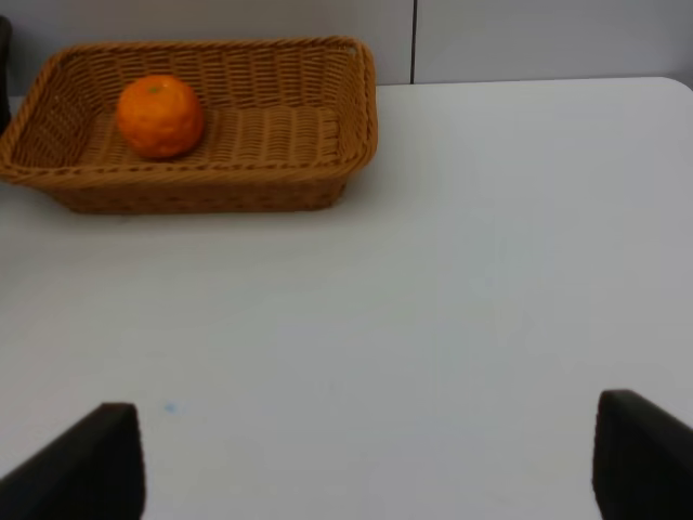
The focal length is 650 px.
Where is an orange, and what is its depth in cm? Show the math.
Position in the image: (160, 114)
Opposite edges: (115, 117), (204, 117)
Span in the image = 204 − 115 = 89 px
True span ≈ 7.5 cm
Depth = focal length × true span / span in the image = 650 × 7.5 / 89 = 54.8 cm
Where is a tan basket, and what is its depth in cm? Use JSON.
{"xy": [324, 189], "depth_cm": 51.6}
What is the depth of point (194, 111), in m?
0.579
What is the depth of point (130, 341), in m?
0.468
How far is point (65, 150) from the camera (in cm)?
57.8
